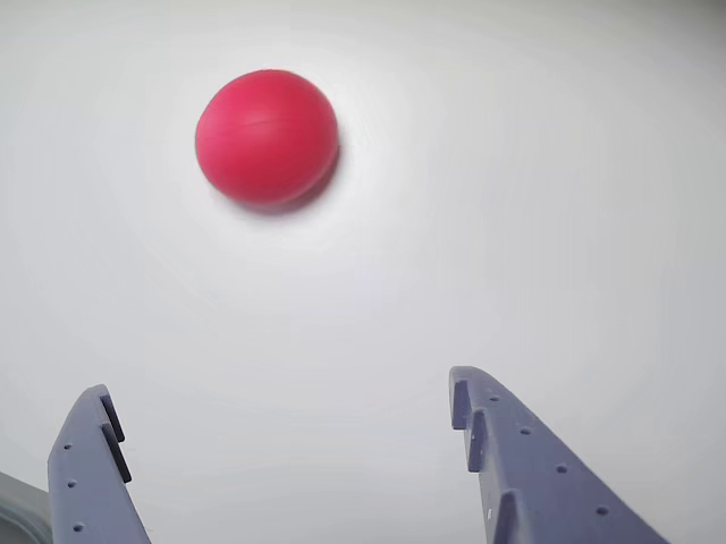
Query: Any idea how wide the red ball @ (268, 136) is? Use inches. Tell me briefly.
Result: The real width of the red ball @ (268, 136) is roughly 2.3 in.
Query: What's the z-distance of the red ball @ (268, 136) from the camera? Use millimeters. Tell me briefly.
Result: From the lens, the red ball @ (268, 136) is about 224 mm away.
